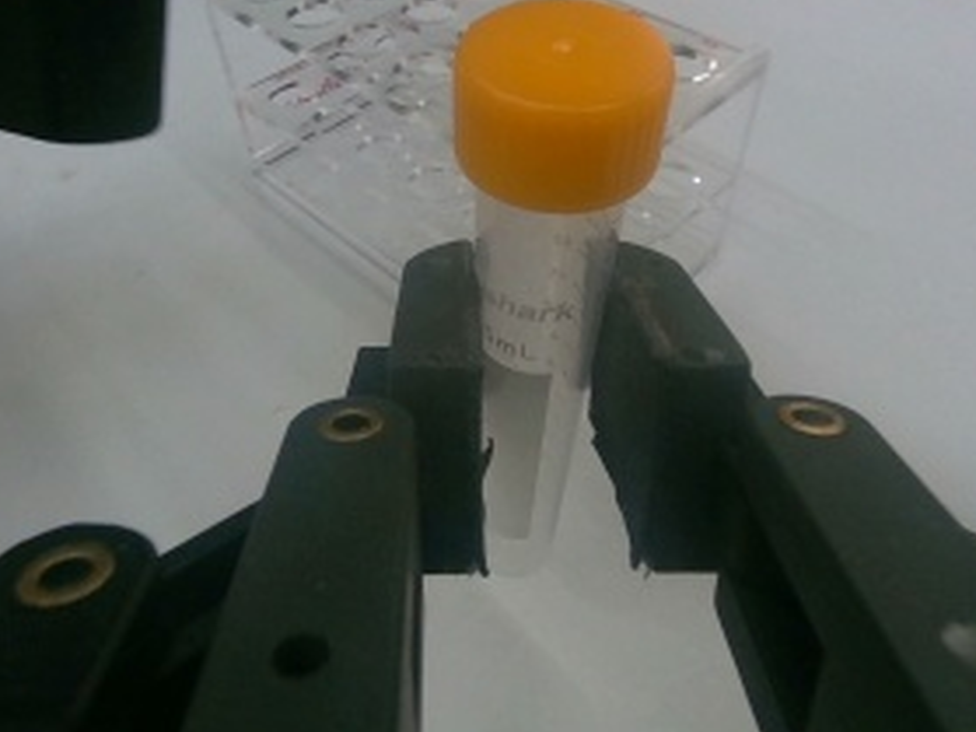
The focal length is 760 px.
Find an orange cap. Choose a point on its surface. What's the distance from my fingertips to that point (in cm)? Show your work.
Where the fingertips would meet: at (541, 359), depth ≈ 11.2 cm
Orange cap: at (561, 68), depth ≈ 6.1 cm
Ahead = object depth − fingertip depth = 6.1 − 11.2 = -5.1 cm
Right of the fingertips ≈ -0.2 cm
Down from the fingertips ≈ -2.6 cm
Straight-line distance = √(ahead² + right² + down²) = √((-5.1)² + (-0.2)² + (-2.6)²) = 5.7 cm
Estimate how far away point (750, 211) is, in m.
0.27
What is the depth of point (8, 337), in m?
0.24
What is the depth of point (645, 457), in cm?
7.9
